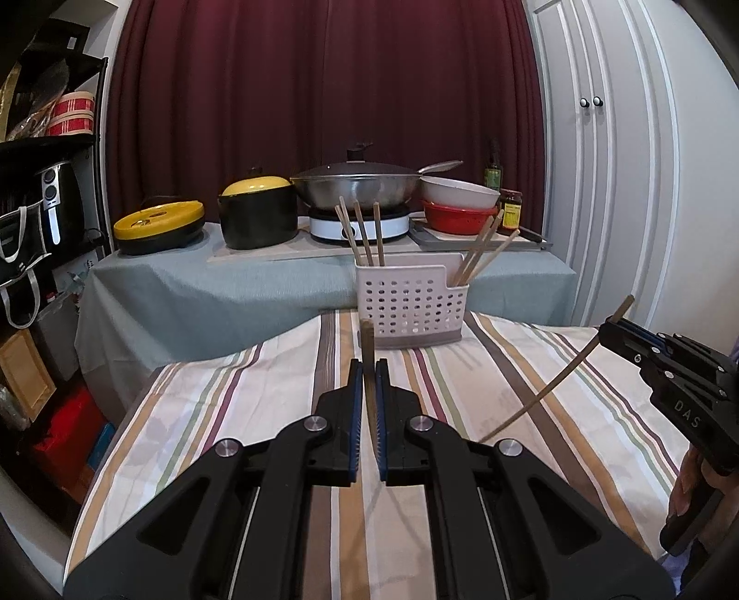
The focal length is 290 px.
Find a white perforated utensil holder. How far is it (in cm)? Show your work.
Pixel: (409, 301)
Endpoints: (357, 303), (466, 297)
Apparent size = √((466 − 357)² + (303 − 297)²) = 109 px
Real size ≈ 18.1 cm
Depth = focal length × real size / apparent size = 290 × 18.1 / 109 = 48.2 cm
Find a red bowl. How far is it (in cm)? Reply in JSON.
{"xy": [460, 221], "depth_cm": 66.5}
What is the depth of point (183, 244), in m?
0.633
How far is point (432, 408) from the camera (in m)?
0.351
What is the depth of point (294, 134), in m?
0.892
